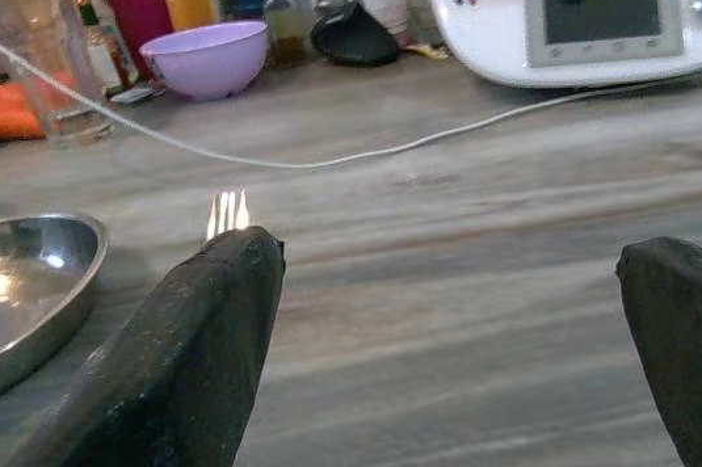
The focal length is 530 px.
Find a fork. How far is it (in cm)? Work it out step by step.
Position in the image: (227, 214)
Endpoints: (209, 217), (246, 210)
Size in pixels = √((246 - 209)² + (217 - 210)²) = 38 px
Real size ≈ 2.5 cm
Depth = focal length · real size / size in pixels = 530 · 2.5 / 38 = 34.9 cm
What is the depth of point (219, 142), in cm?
46.9
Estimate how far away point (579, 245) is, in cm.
26.9
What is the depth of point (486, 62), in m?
0.441
